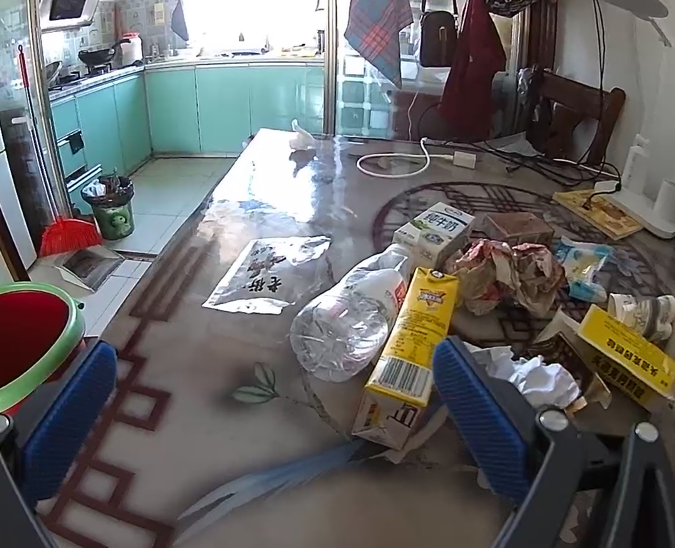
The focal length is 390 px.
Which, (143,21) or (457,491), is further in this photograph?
(143,21)

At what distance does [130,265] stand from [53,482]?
1776mm

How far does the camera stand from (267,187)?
556 mm

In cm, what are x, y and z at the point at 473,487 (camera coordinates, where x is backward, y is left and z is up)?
(-21.4, -9.4, -14.0)

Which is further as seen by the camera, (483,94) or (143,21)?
(143,21)

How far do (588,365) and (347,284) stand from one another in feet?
0.711

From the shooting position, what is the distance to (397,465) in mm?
230

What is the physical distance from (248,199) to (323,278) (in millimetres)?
202

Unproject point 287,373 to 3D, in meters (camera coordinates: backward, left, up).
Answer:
(-0.287, 0.037, -0.077)

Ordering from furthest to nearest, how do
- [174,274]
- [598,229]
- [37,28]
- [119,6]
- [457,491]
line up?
[119,6] > [37,28] > [598,229] > [174,274] > [457,491]

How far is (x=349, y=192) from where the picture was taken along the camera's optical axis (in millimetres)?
561

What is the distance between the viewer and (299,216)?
0.491 metres

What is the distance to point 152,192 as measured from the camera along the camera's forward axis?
2226 mm

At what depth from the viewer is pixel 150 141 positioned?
8.726ft

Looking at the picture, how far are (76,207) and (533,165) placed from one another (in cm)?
195.6

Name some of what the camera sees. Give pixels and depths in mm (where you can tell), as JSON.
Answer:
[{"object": "crushed clear bottle", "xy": [350, 318]}, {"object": "clear plastic bag", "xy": [269, 268]}, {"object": "milk carton", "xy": [435, 230], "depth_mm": 401}, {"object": "yellow drink carton", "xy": [410, 358], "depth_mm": 228}]

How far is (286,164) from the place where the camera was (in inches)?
25.28

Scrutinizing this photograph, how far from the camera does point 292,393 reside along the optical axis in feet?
0.894
